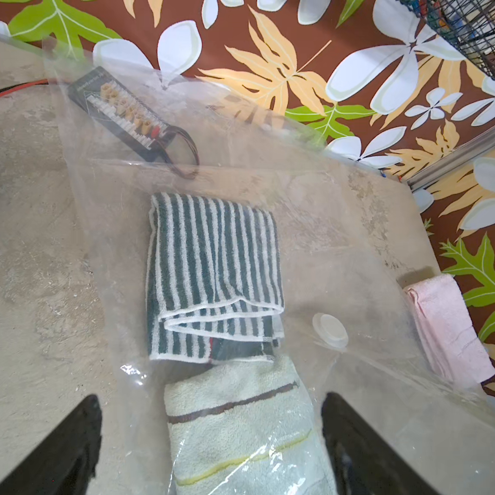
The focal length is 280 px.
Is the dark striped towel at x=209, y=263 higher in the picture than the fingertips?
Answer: yes
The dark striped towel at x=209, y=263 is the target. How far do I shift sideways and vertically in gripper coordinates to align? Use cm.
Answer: 0.9 cm to the left, then 8.4 cm down
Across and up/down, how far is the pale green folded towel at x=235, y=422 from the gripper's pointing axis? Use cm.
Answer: 1.9 cm to the right, then 19.7 cm down
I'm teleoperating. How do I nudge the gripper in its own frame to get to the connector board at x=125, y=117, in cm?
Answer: 12.9 cm to the left, then 6.2 cm up, then 37.6 cm forward
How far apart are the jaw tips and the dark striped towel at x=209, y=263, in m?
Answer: ~0.256 m
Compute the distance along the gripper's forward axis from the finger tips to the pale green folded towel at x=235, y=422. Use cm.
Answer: ~12.7 cm
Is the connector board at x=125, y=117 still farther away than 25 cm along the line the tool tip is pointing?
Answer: yes
